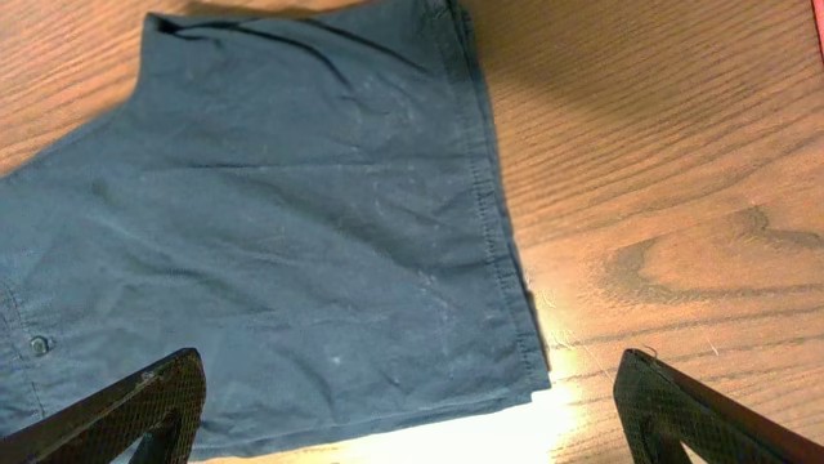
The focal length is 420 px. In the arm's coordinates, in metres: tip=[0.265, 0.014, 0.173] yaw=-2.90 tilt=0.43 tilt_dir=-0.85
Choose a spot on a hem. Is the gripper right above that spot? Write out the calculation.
Hem: pixel (501, 241)
Where the gripper would land: (467, 268)
Offset right in the image ≈ 0.022 m
Offset up in the image ≈ 0.018 m
Image right, in the arm's axes = (cos(yaw), sin(yaw)) = (cos(-2.90), sin(-2.90)) = (-0.971, -0.239)
Image up, in the arm's axes = (-sin(yaw), cos(yaw)) = (0.239, -0.971)
Move = offset right × image right + offset up × image up = 0.022 × (-0.971, -0.239) + 0.018 × (0.239, -0.971) = (-0.017, -0.023) m
Goal = tip + move = (0.265, 0.014) + (-0.017, -0.023) = (0.248, -0.009) m
Distance to move = √((-0.017)² + (-0.023)²) = 0.029 m
Lined up (within 0.02 m)? 0.029 ≥ 0.02, so no
